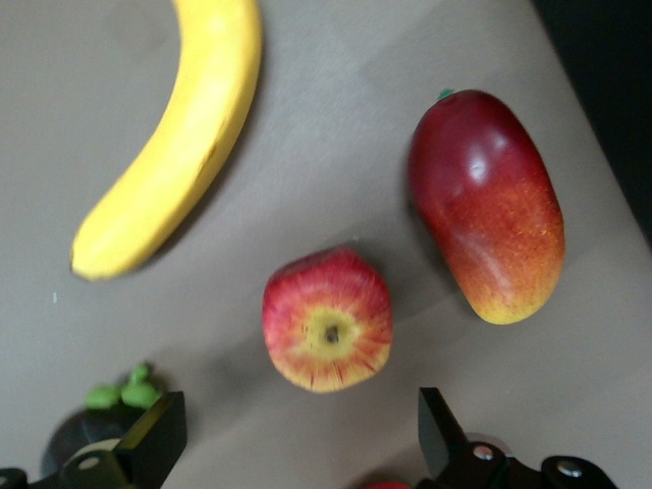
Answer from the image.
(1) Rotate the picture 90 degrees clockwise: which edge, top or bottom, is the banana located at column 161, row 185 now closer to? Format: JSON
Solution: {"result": "top"}
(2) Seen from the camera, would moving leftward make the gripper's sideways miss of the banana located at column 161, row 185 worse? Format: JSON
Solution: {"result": "no"}
